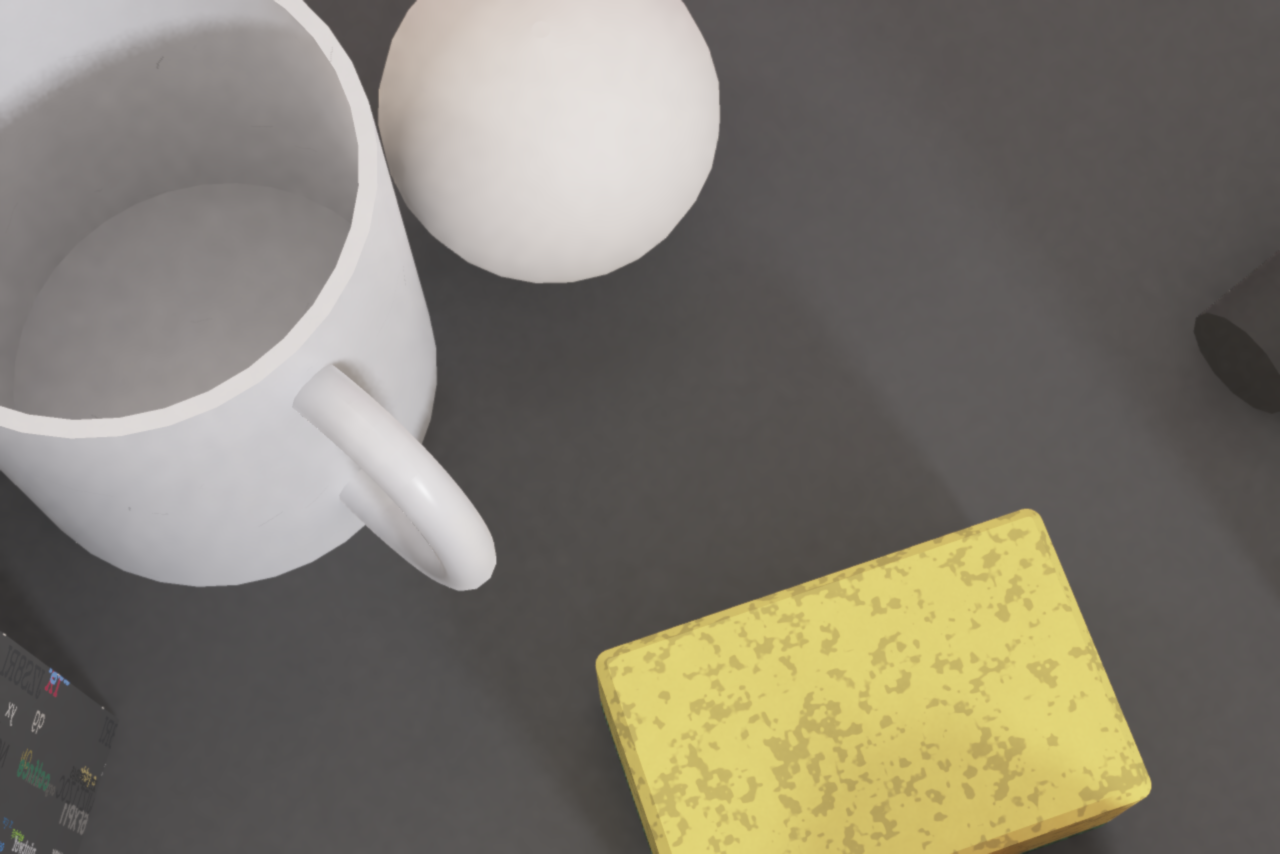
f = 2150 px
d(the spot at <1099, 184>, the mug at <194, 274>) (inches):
7
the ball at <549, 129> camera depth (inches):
15
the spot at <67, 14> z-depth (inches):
15
